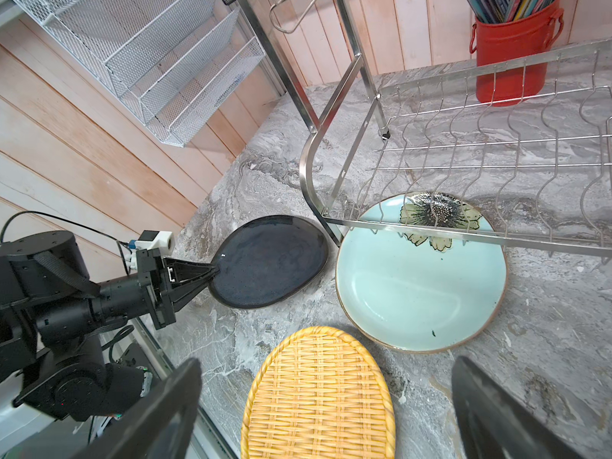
Seen from the wrist camera, is moving the mint flowered plate at column 420, row 287 toward the yellow woven plate at column 318, row 410 a move to the right or to the left?
left
To get the yellow woven plate at column 318, row 410 to the mint flowered plate at column 420, row 287, which way does it have to go in the frame: down or up?
up
